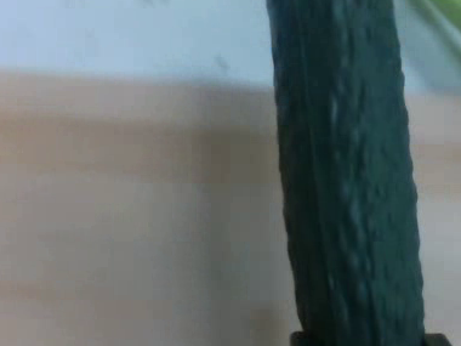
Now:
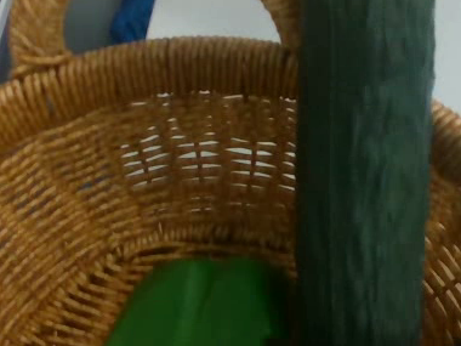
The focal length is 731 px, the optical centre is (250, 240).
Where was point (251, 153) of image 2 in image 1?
out of view
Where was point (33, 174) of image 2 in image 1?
out of view
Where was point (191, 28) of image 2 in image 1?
out of view
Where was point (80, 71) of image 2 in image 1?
out of view
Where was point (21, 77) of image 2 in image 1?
out of view
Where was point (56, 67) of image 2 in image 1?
out of view
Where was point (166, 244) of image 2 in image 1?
out of view
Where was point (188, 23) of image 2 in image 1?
out of view
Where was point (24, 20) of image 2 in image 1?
out of view
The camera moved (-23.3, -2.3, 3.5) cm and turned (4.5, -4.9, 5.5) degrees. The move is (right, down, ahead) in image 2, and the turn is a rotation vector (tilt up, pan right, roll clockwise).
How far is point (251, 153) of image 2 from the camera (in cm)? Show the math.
Match in image 1: out of view, so can't triangulate
Estimated depth ≈ 27.6 cm
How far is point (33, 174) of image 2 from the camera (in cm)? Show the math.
Match in image 1: out of view, so can't triangulate
Estimated depth ≈ 27.1 cm
